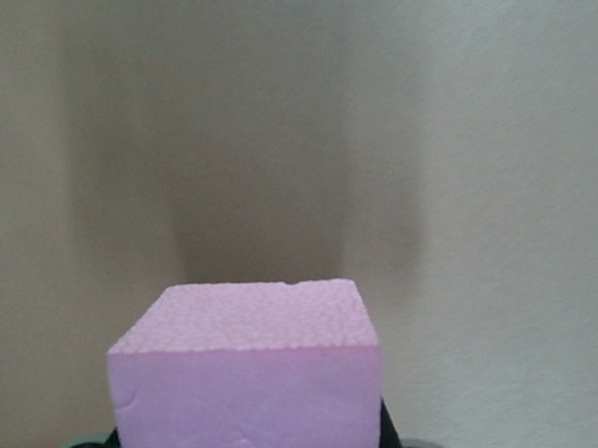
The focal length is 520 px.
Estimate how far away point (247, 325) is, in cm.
12.6
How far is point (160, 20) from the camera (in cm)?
21.7
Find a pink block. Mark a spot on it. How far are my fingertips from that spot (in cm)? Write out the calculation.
Where the fingertips would meet: at (263, 426), depth: about 16.4 cm
Pink block: at (246, 385), depth: about 11.0 cm
Forward = object depth - fingertip depth = 11.0 - 16.4 = -5.4 cm
Right of the fingertips: about 0.0 cm
Down from the fingertips: about -2.9 cm
Straight-line distance = sqrt(forward^2 + right^2 + down^2) = sqrt((-5.4)^2 + 0.0^2 + (-2.9)^2) = 6.1 cm
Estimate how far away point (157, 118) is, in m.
0.220
